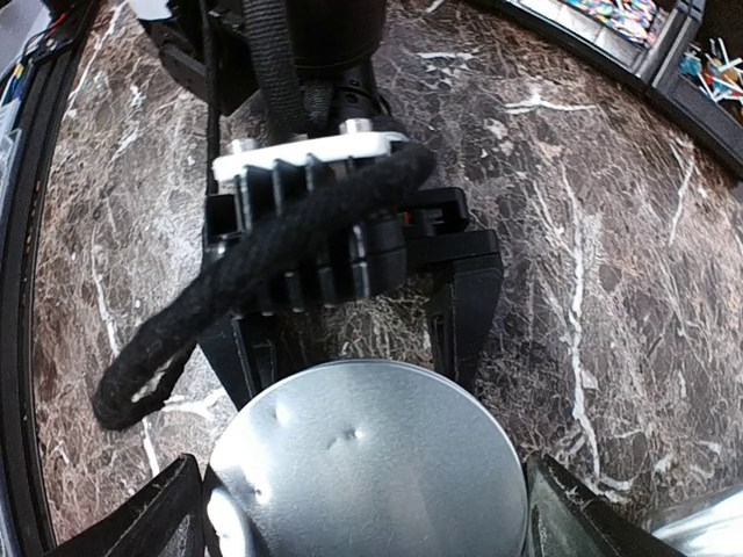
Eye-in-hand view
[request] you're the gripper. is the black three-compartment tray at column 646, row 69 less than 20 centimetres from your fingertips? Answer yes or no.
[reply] No.
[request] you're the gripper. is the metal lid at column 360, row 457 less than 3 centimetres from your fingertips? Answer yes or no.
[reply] Yes.
